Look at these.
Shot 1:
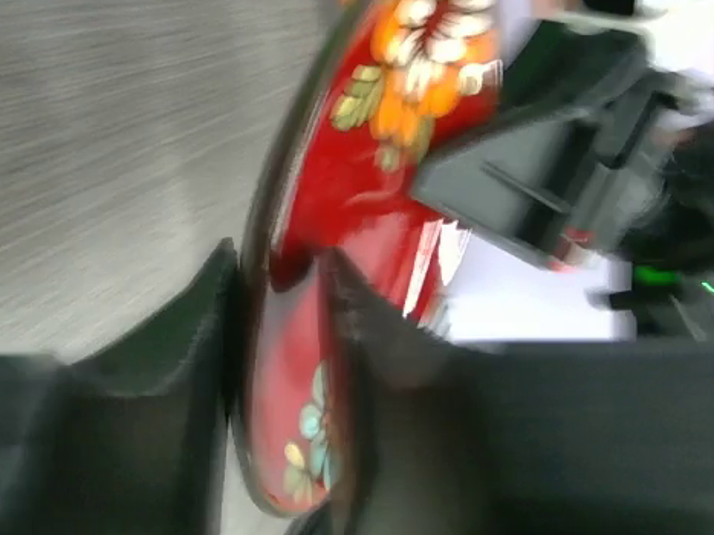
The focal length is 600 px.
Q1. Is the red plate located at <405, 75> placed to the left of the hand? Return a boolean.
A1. false

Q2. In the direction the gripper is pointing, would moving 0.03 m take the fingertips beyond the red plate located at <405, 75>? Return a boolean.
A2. false

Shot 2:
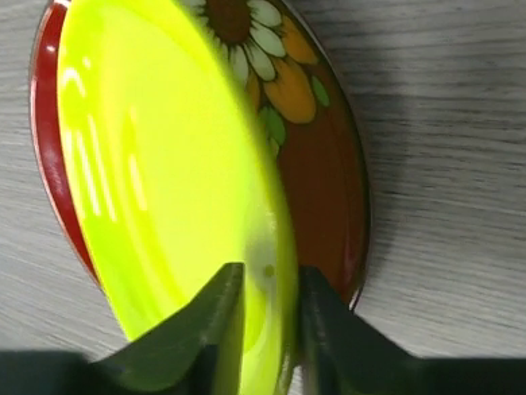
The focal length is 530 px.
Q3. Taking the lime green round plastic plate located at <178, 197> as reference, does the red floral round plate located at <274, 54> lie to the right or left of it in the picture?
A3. right

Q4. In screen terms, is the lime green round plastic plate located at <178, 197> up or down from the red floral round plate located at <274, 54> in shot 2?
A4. down

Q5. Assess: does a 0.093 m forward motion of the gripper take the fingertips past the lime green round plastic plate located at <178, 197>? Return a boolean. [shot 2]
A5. true

